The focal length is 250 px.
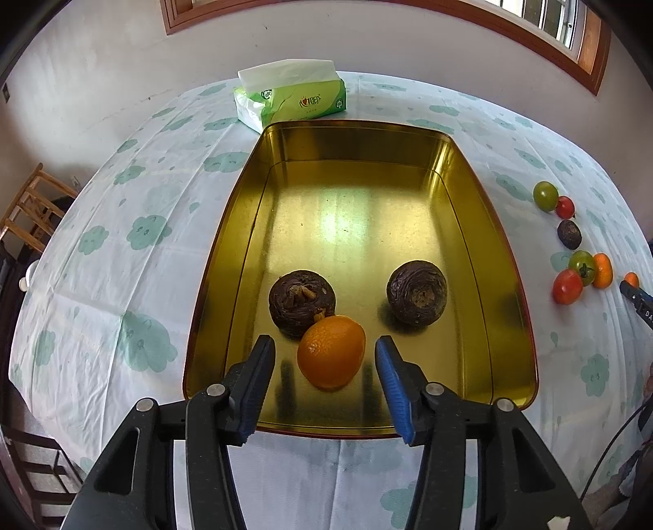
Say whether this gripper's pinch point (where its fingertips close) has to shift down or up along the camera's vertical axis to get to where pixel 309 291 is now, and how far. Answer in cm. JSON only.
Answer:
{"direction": "up", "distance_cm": 2.7}

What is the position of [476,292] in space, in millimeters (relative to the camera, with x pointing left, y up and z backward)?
(-115, -11, -165)

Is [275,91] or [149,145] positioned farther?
[149,145]

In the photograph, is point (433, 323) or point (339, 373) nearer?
point (339, 373)

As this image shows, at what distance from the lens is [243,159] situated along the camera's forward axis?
0.251m

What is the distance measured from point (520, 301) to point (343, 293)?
11.4cm

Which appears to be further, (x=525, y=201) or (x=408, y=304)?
(x=525, y=201)

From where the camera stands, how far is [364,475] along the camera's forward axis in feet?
0.361

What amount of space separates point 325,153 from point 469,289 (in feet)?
0.595

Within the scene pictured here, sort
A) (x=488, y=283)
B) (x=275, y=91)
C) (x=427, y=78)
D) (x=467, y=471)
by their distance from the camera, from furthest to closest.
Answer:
(x=427, y=78)
(x=275, y=91)
(x=488, y=283)
(x=467, y=471)

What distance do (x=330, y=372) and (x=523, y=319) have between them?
0.363 feet

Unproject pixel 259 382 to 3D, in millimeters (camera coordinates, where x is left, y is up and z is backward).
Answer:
(25, -40, -88)

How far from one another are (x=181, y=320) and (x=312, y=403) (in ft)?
0.355

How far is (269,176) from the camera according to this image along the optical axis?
0.220 metres

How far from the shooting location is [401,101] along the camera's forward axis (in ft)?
1.115

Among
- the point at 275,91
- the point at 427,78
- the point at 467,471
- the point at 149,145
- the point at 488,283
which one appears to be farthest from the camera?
the point at 427,78

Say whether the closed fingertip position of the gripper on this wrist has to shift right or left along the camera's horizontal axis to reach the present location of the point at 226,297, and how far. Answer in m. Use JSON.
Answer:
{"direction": "left", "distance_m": 0.060}

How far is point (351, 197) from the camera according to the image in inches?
8.32

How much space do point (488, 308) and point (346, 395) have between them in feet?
0.372

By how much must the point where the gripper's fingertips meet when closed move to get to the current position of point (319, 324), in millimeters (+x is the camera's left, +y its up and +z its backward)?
(3, 10, 3)

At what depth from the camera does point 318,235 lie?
19.1cm

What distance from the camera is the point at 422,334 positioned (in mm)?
152

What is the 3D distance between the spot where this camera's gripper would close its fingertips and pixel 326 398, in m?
0.036

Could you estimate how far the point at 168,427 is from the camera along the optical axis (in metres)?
0.061

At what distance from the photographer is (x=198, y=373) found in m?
0.105

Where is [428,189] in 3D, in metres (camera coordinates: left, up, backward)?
(-0.100, 0.084, -0.218)

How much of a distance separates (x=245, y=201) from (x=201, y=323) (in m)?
0.097
